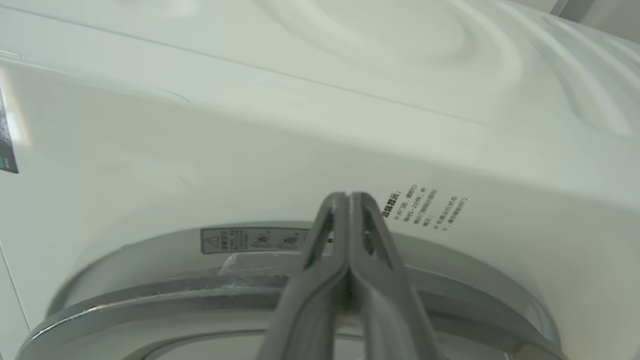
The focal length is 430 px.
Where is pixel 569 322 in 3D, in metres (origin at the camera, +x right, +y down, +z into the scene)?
(0.169, 0.097, 0.285)

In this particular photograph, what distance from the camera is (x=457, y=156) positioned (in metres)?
0.203

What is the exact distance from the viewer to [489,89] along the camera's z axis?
0.255 m

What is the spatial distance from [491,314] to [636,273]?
0.345 feet

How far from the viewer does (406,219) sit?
226 mm

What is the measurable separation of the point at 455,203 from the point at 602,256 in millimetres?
98

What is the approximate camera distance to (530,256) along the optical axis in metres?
0.244

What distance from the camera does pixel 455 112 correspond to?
224 millimetres

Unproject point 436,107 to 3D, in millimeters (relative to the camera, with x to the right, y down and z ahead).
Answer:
(61, -38, 222)

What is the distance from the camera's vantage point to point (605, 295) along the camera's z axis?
0.262 meters

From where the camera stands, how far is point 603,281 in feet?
0.828

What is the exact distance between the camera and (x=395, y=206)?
22.0 cm

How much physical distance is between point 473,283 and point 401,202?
66mm

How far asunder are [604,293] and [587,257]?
4.2 cm

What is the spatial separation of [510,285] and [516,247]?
0.028m

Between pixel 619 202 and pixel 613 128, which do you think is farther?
pixel 613 128

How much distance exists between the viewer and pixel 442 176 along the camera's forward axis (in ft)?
0.679

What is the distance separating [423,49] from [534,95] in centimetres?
7.7

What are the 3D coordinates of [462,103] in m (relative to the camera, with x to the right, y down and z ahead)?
(0.079, -0.043, 0.233)

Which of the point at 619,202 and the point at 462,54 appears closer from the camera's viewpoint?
the point at 619,202
